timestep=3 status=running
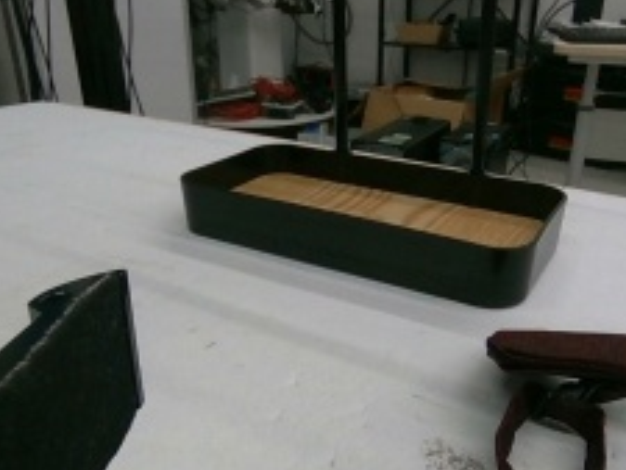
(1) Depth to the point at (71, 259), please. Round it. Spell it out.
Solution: Thirty-two centimetres.
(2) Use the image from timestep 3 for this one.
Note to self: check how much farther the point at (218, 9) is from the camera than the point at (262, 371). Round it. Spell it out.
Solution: Two hundred seventy-seven centimetres.
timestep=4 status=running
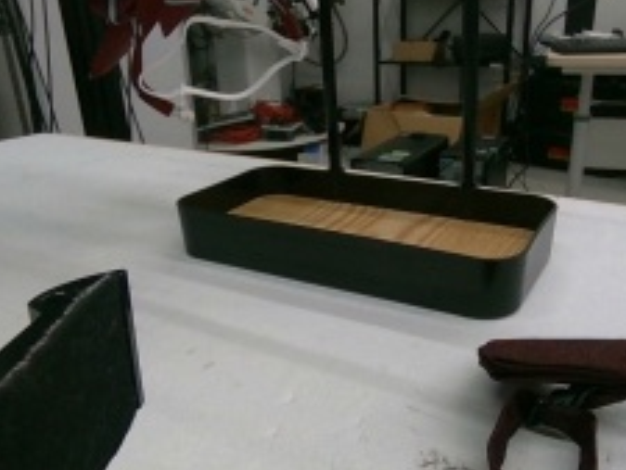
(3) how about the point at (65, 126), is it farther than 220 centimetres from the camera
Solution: No.
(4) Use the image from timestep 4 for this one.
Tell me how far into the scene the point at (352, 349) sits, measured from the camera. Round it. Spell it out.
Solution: Twenty-five centimetres.
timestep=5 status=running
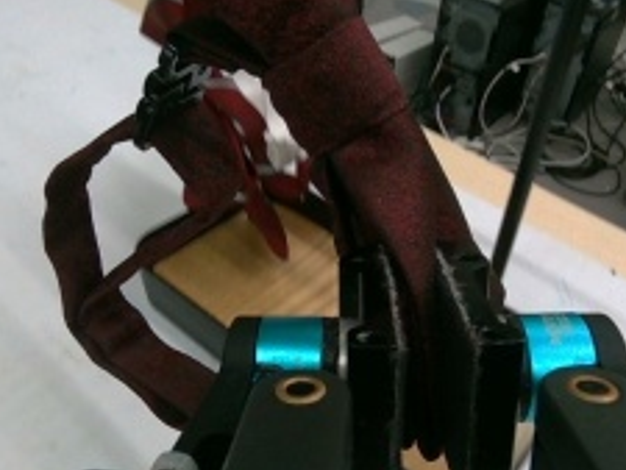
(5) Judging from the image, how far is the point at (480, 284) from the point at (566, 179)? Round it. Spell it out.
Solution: One hundred fifty-six centimetres.
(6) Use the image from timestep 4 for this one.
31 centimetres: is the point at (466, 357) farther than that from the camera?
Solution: No.
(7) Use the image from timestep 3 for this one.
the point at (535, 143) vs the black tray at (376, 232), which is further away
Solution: The point at (535, 143).
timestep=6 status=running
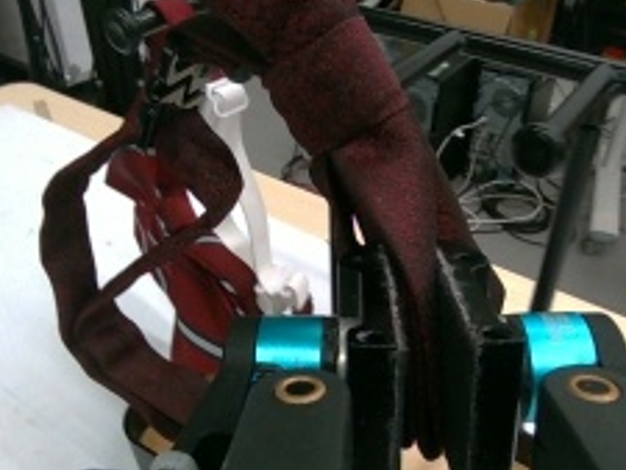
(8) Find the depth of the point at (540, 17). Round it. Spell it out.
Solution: Two hundred thirty-one centimetres.
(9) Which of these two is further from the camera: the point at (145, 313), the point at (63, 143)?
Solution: The point at (63, 143).
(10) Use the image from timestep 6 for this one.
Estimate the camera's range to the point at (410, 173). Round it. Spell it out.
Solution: Ten centimetres.
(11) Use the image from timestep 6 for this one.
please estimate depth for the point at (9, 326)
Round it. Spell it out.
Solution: Thirty-five centimetres.
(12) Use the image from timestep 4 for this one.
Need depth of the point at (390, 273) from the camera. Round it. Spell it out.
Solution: Twenty-eight centimetres.
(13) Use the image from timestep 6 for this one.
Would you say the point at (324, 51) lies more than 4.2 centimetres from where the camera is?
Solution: Yes.
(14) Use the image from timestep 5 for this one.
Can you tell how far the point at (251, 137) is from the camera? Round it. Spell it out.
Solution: Twenty-six centimetres.
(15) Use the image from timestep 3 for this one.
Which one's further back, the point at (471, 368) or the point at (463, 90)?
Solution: The point at (463, 90).
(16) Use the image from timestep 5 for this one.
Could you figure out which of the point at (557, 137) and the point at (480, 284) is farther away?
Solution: The point at (557, 137).
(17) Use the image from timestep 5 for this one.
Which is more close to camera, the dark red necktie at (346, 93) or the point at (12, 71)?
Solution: The dark red necktie at (346, 93).
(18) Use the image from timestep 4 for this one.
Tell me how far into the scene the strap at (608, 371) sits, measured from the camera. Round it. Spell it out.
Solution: Eighteen centimetres.
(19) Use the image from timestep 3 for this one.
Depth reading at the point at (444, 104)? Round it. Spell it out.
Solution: Two hundred forty-six centimetres.
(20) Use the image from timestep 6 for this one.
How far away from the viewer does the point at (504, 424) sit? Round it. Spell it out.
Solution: Eight centimetres.
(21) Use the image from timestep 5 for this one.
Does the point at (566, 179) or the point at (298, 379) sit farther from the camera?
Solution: The point at (566, 179).
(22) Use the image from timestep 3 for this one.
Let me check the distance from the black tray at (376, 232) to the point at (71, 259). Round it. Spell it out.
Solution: Sixteen centimetres.
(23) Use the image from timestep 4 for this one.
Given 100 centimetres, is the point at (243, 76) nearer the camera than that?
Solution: No.
